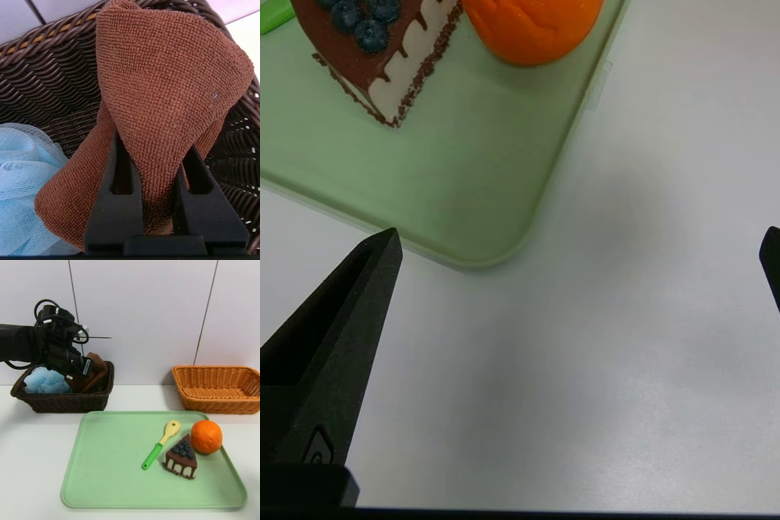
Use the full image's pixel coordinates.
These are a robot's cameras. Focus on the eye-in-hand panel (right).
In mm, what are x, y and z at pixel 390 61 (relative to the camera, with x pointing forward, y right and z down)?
(233, -63, -98)

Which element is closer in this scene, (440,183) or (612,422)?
(612,422)

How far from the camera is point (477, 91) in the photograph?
0.27m

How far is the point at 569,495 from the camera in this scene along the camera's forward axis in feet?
0.81

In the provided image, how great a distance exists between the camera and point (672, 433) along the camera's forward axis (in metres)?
0.24

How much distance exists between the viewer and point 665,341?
249mm

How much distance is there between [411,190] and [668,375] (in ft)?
0.57

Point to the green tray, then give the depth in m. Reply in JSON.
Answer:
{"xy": [434, 188], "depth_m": 0.268}

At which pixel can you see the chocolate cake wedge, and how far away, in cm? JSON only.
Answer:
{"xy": [384, 51], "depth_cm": 23.1}

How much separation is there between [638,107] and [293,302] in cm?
22.5

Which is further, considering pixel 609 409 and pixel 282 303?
pixel 282 303

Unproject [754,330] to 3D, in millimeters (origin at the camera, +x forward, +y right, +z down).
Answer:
(244, 125, 38)

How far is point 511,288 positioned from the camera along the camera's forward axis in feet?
0.85

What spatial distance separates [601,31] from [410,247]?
16.4 cm

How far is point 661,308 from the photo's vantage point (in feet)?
0.82

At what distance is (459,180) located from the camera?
26.7cm

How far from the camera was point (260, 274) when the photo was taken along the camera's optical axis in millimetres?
275

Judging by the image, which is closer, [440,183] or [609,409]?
[609,409]

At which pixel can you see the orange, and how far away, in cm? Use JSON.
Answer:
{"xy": [532, 25], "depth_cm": 21.6}

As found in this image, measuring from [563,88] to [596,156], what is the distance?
4.4 cm
